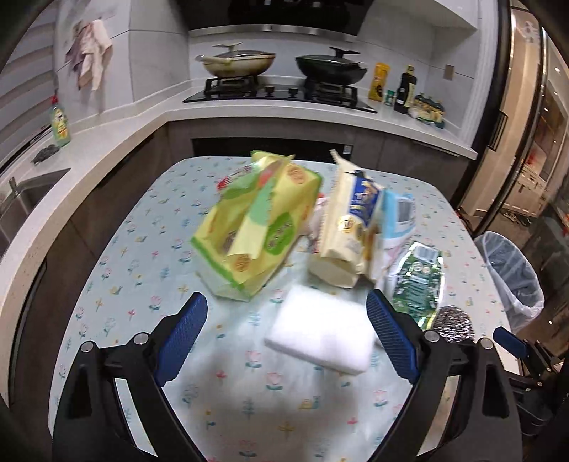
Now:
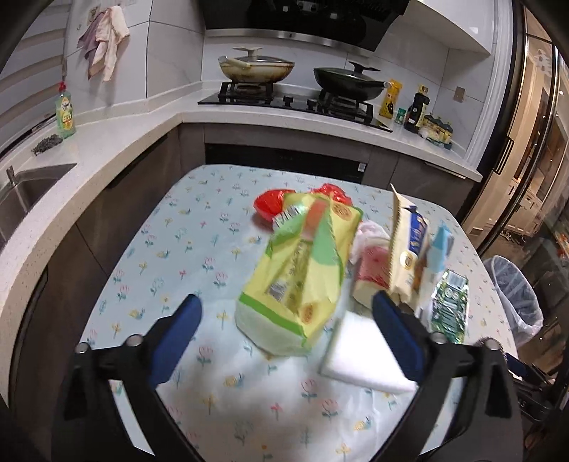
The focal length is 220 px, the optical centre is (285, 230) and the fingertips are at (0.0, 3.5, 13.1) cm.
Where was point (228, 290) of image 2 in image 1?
[191, 266]
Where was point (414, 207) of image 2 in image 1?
[359, 171]
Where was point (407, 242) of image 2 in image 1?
[347, 206]
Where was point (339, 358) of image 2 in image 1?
[285, 330]
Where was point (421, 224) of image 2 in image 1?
[369, 189]
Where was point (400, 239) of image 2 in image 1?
[340, 202]
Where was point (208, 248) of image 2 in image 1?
[178, 231]
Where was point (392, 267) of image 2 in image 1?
[327, 229]
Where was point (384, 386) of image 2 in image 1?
[337, 365]
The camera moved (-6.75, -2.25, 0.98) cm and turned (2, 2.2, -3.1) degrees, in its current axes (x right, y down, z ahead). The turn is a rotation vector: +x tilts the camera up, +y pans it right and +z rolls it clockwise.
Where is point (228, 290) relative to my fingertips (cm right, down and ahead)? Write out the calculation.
Match in image 1: (191, 266)
Lens distortion: too large to triangulate
Depth by eye ≈ 24.8 cm
Right of the camera ≈ -6.8 cm
Down from the camera ≈ 7.1 cm
From the fingertips = (right, down, depth) - fingertips = (-6.8, 7.1, 24.8) - (0.0, 3.5, 13.1) = (-6.8, 3.6, 11.7) cm
Would the fingertips close on that exact spot? no
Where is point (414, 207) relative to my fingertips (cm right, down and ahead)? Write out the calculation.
Match in image 1: (359, 171)
Lens distortion: too large to triangulate
Depth by eye ≈ 20.1 cm
Right of the camera ≈ 13.5 cm
Down from the camera ≈ -2.5 cm
From the fingertips = (right, down, depth) - fingertips = (13.5, -2.5, 20.1) - (0.0, 3.5, 13.1) = (13.5, -6.0, 7.0) cm
Would the fingertips close on that exact spot? no
